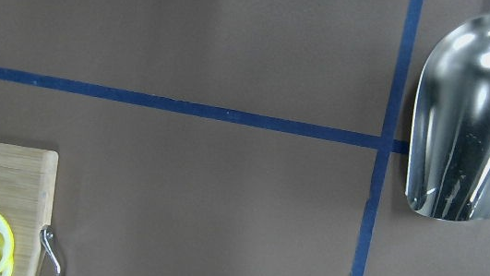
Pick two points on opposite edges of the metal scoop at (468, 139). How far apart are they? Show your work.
Actual size ≈ 14.1 cm
Edge pixels: (468, 21), (468, 219)
Apparent size = 219 - 21 = 198 px
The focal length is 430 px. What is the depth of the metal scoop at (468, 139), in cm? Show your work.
Distance from the camera = focal length * actual size / apparent size = 430 * 14.1 / 198 = 30.6 cm
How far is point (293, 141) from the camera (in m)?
0.34
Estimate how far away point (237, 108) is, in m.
0.34
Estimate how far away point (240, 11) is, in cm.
33.7
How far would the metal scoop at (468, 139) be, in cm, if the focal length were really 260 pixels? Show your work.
Distance from the camera = focal length * actual size / apparent size = 260 * 14.1 / 198 = 18.5 cm
